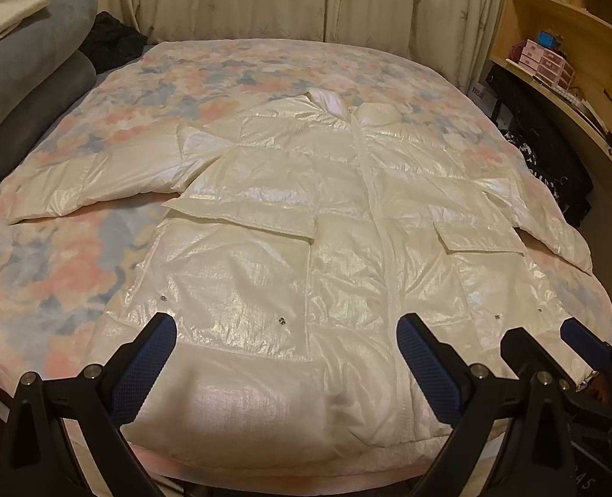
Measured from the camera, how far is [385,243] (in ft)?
1.090

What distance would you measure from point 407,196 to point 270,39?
1.322 meters

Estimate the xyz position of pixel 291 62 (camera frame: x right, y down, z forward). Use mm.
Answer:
(-49, -725, 863)

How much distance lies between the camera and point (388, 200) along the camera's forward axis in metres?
0.387

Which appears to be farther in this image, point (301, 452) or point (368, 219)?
point (368, 219)

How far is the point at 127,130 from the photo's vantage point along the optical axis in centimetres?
47.0

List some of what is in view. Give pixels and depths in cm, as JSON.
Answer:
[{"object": "shiny cream quilted puffer jacket", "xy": [316, 239], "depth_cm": 32.9}, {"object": "bed", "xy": [76, 274], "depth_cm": 26.6}]

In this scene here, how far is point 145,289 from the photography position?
0.248 m

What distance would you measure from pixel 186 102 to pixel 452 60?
5.263 ft

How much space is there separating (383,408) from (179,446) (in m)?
0.190

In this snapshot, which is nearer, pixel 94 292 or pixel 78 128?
pixel 94 292

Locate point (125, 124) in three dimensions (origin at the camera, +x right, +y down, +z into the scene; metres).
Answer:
(-0.434, -0.298, 0.488)

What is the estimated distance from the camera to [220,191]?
35.5 cm

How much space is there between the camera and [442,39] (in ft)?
3.665

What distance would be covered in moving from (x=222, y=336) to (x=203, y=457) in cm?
12.1

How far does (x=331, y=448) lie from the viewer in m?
0.192

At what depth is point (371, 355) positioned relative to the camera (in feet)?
0.814
